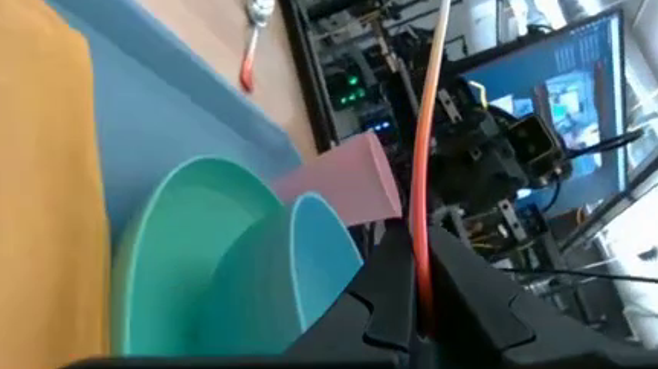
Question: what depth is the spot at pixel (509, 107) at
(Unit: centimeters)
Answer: 127.4 centimeters

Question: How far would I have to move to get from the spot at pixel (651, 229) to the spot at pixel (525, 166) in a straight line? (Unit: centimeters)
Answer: 422.0 centimeters

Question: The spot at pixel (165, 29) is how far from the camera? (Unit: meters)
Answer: 0.321 meters

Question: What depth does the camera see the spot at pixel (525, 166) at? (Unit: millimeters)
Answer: 491 millimeters

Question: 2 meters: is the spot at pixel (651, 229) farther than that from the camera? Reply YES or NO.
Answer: YES

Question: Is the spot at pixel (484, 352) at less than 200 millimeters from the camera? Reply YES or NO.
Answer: YES

